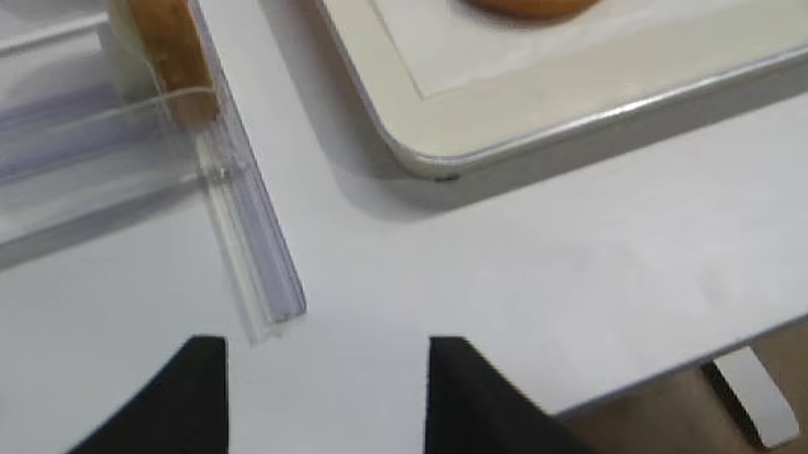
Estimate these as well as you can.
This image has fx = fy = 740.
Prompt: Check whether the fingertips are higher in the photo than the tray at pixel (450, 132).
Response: No.

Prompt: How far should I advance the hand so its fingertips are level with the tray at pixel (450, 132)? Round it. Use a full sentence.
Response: The remaining forward travel before the fingers are even with the tray at pixel (450, 132) is 23 cm.

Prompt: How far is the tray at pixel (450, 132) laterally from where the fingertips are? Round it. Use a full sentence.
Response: Measured left/right from the fingertips, the tray at pixel (450, 132) sits 6 cm to the right.

